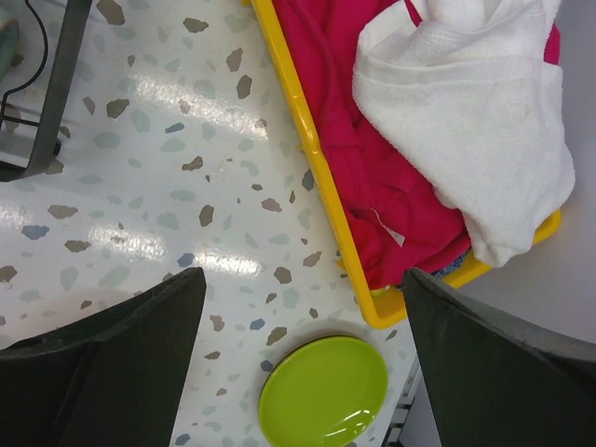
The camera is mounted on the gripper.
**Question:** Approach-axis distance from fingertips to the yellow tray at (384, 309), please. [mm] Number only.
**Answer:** 89

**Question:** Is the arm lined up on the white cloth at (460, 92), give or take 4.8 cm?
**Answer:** no

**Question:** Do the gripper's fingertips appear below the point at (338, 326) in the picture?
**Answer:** no

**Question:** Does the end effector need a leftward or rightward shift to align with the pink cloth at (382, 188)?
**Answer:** right

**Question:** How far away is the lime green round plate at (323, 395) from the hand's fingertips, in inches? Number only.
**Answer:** 12.3

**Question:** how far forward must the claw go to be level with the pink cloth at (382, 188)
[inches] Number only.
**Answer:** 5.9

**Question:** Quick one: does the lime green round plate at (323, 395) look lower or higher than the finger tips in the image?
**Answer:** lower

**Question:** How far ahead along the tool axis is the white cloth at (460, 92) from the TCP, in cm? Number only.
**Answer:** 17.1

